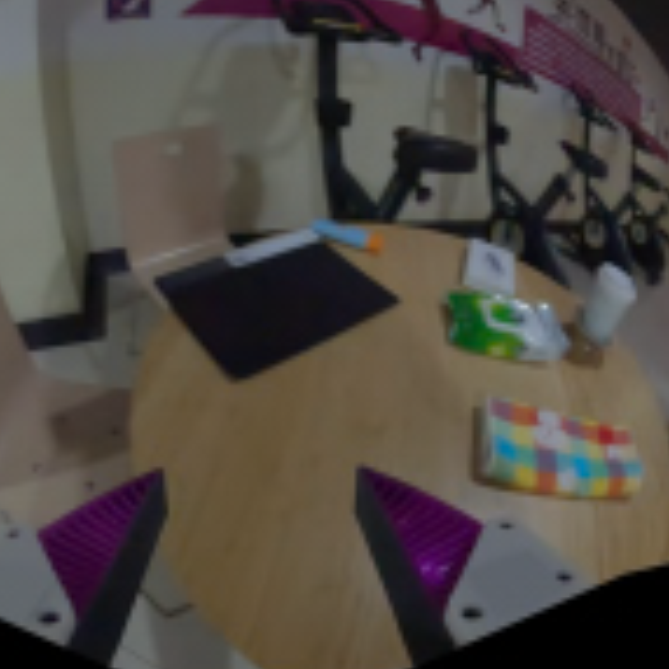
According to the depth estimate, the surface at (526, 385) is 0.57 m from the camera.
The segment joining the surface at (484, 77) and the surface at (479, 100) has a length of 0.17 m.
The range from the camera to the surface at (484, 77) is 2.13 m.
